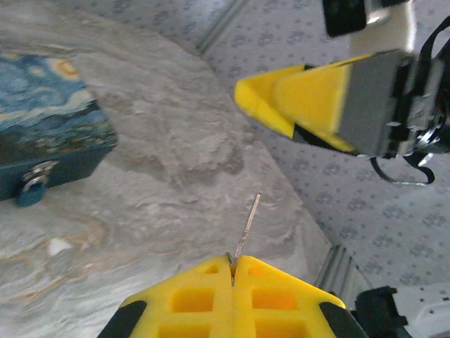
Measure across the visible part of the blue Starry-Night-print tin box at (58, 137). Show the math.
Actual span ~ 14.7 cm
Edges: (58, 58), (58, 184)
Span in pixels = 184 - 58 = 126 px
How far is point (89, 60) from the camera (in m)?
0.472
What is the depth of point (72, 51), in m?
0.454
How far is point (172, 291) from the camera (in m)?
0.069
